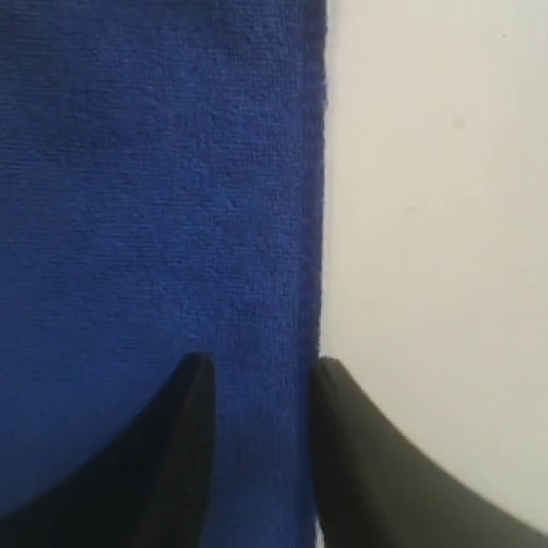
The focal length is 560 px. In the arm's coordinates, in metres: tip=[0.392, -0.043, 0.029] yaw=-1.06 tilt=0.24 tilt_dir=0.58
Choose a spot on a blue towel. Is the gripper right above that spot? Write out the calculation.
Blue towel: pixel (104, 171)
Where the gripper would land: (258, 374)
Offset right in the image ≈ -0.038 m
Offset up in the image ≈ 0.047 m
Image right, in the arm's axes = (cos(yaw), sin(yaw)) = (cos(-1.06), sin(-1.06)) = (0.489, -0.872)
Image up, in the arm's axes = (-sin(yaw), cos(yaw)) = (0.872, 0.489)
Move = offset right · image right + offset up · image up = -0.038 · (0.489, -0.872) + 0.047 · (0.872, 0.489) = (0.022, 0.056) m
New position = tip + move = (0.392, -0.043) + (0.022, 0.056) = (0.414, 0.013) m
Distance to move = √(0.022² + 0.056²) = 0.060 m
Lined up (within 0.02 m)? 0.060 ≥ 0.02, so no
